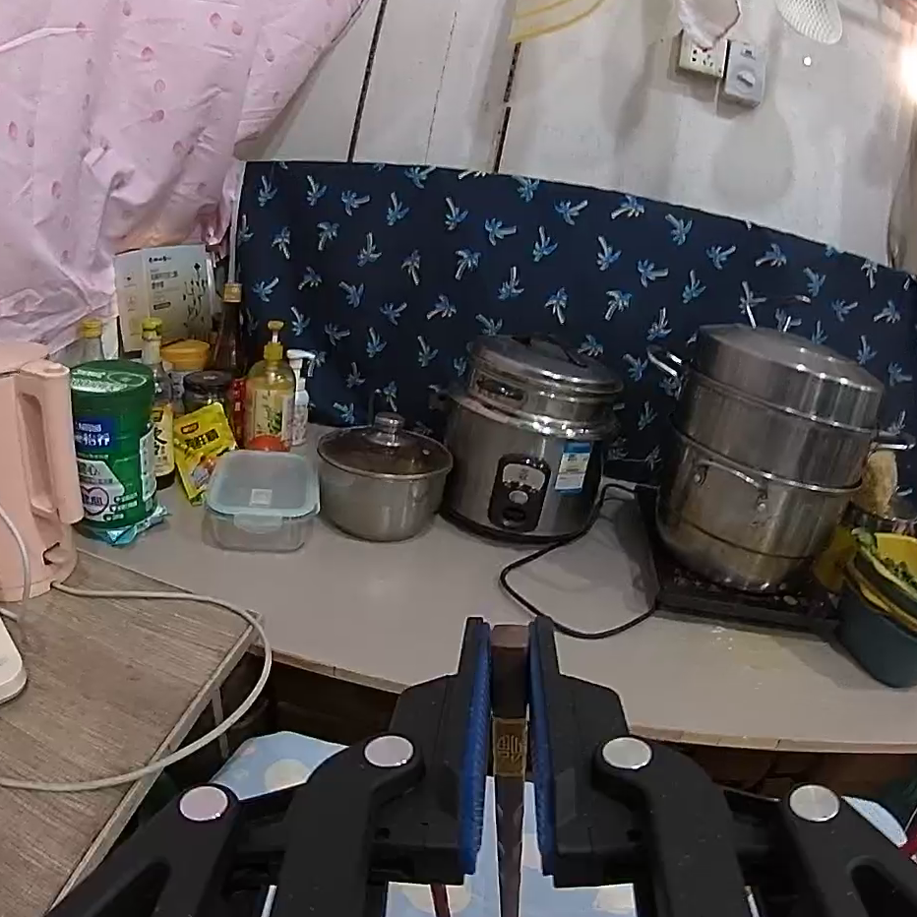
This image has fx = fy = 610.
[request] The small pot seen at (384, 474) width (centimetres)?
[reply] The small pot seen at (384, 474): about 17.5 cm.
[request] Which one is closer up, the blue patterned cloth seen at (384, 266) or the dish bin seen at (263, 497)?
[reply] Pretty sure it's the dish bin.
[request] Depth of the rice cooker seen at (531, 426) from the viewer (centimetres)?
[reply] Roughly 79.3 cm from the viewpoint.
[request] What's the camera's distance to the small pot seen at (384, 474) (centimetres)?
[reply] About 76.6 cm.
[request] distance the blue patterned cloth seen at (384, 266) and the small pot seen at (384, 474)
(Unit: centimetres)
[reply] Estimated: 45.2 cm.
